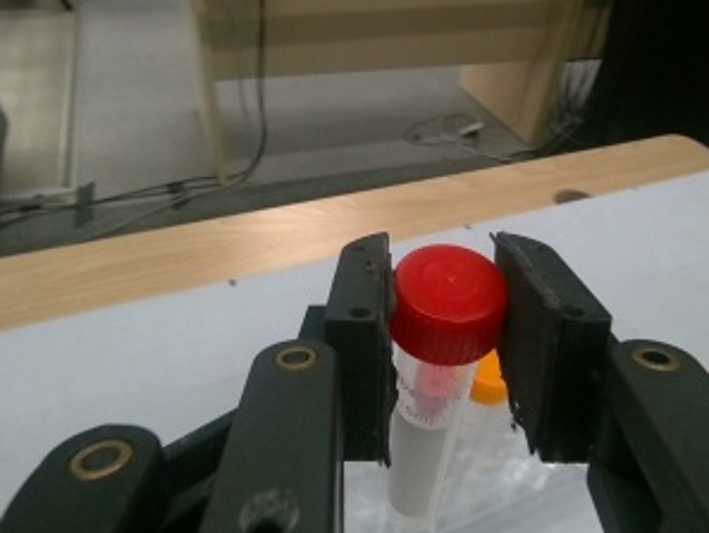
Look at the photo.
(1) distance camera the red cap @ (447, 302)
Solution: 9.6 cm from the camera.
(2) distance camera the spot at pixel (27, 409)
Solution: 29.9 cm from the camera.
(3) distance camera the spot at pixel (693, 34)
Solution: 117.1 cm from the camera.
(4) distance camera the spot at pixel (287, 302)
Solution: 36.8 cm from the camera.
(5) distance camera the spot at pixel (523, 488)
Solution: 27.3 cm from the camera.
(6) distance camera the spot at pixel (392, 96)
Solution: 225.5 cm from the camera.
